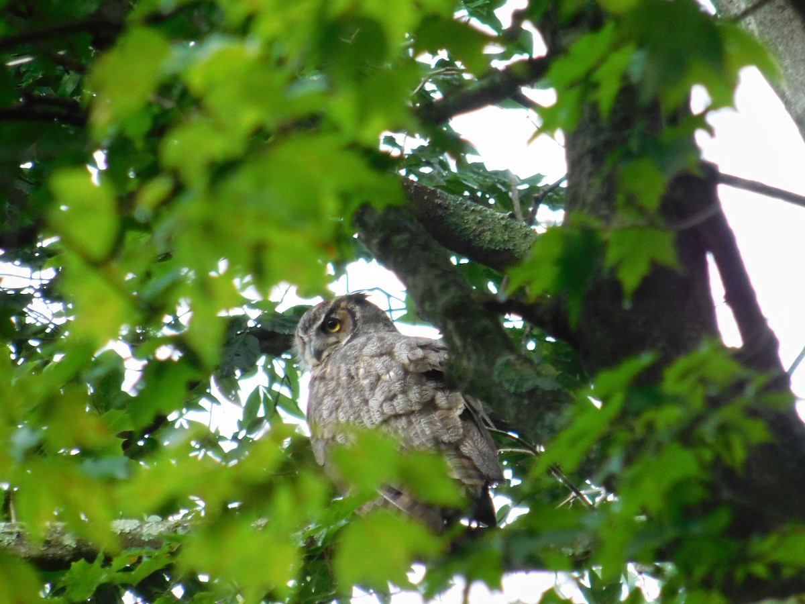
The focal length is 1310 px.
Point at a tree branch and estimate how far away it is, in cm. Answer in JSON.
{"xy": [463, 323], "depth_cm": 230.9}
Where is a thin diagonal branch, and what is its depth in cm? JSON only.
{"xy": [484, 90], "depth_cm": 223.3}
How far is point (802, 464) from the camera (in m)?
1.944
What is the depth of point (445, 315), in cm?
232.7
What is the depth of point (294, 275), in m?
1.484
